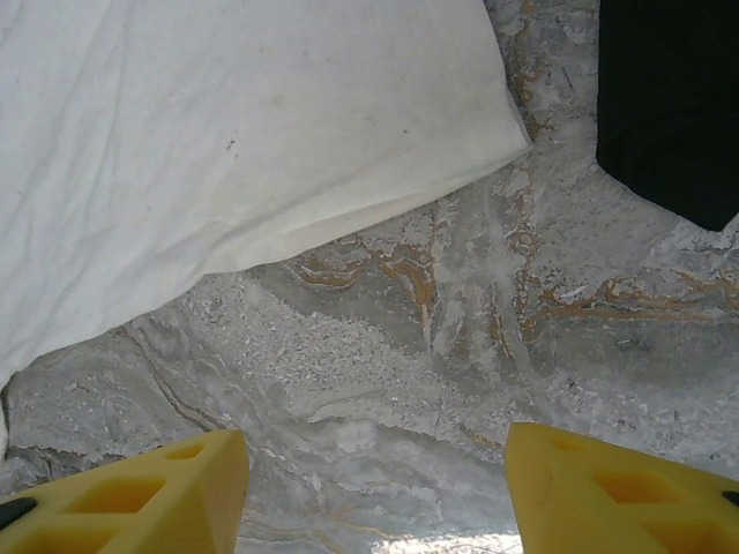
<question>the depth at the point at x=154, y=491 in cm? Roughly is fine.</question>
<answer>7 centimeters.</answer>
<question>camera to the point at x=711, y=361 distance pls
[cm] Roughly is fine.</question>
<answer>16 centimeters.</answer>
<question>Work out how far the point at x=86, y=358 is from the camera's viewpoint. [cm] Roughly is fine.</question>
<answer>31 centimeters.</answer>
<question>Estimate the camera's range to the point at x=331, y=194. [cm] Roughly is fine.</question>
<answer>22 centimeters.</answer>
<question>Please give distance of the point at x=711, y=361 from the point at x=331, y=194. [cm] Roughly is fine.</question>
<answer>17 centimeters.</answer>
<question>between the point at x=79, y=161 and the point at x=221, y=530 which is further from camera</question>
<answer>The point at x=79, y=161.</answer>
